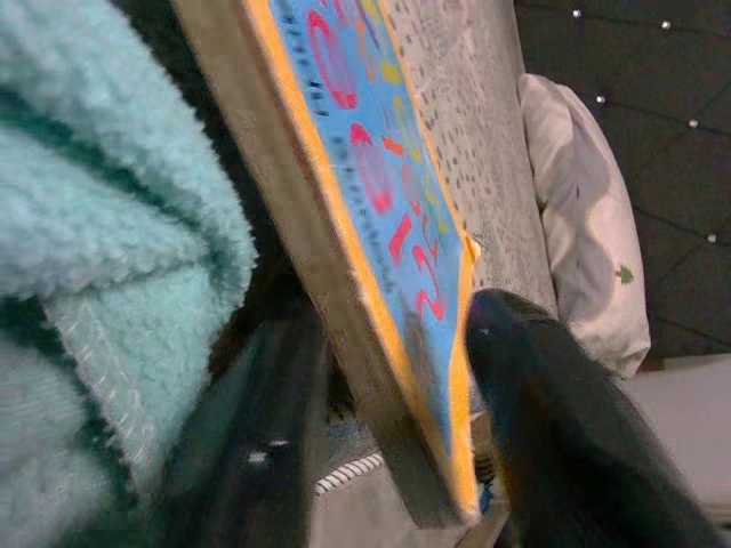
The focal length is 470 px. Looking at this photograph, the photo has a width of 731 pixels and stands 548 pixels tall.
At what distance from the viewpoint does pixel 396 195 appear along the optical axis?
0.130m

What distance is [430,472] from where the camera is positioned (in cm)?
9.4

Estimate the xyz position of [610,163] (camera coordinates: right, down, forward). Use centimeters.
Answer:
(48.9, -22.8, 94.8)

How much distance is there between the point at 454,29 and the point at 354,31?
0.899ft

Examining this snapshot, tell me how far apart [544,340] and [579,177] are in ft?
3.090

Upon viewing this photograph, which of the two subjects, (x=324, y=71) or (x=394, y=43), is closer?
(x=324, y=71)

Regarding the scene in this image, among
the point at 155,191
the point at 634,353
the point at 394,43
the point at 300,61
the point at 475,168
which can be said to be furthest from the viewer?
the point at 634,353

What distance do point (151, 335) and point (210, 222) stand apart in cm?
1.8

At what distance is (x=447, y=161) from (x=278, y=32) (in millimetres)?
209

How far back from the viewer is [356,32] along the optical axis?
0.470 feet

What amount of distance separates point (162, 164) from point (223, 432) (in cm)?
3.7

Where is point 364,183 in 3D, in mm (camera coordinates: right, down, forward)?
(-1, -21, 106)

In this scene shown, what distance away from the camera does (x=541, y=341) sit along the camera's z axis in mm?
75

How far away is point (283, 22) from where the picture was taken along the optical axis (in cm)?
8.8

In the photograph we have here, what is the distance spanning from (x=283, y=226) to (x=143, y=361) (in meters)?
0.033

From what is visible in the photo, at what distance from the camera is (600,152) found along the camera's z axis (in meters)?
0.916

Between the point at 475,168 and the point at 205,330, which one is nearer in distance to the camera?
the point at 205,330

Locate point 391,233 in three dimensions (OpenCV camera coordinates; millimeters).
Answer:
(5, -10, 115)

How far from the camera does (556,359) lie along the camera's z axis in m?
0.071

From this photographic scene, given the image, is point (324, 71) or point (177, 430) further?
point (324, 71)

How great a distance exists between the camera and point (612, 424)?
61 millimetres

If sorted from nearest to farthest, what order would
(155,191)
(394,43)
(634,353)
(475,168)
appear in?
(155,191) < (394,43) < (475,168) < (634,353)

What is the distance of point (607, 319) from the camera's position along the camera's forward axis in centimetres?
86.9
